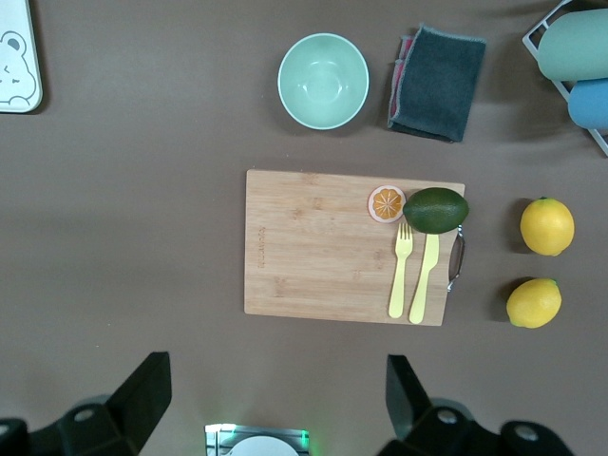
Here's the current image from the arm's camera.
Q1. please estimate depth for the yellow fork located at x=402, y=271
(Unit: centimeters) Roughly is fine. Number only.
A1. 58

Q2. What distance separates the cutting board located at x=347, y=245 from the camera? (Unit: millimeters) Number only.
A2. 575

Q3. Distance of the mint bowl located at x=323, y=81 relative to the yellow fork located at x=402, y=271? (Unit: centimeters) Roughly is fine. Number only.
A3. 31

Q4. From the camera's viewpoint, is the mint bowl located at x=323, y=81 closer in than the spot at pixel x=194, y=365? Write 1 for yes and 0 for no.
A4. 1

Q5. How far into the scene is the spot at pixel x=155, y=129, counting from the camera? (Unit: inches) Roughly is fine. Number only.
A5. 22

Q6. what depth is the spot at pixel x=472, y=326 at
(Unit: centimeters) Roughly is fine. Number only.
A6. 62

